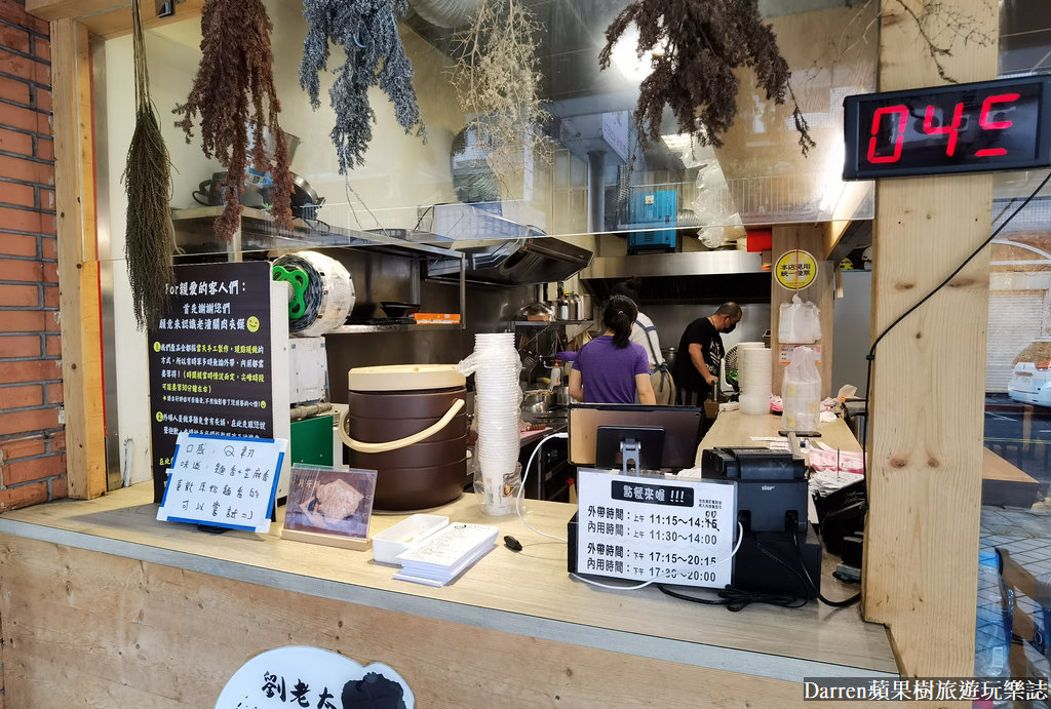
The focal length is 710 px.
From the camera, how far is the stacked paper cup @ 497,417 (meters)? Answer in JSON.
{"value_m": 1.62}
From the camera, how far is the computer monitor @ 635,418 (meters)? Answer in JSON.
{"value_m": 1.51}
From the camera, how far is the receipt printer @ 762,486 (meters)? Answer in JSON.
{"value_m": 1.22}
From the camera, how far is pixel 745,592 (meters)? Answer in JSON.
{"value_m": 1.22}
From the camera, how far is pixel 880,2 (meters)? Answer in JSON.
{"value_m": 1.17}
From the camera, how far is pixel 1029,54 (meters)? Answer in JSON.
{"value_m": 1.17}
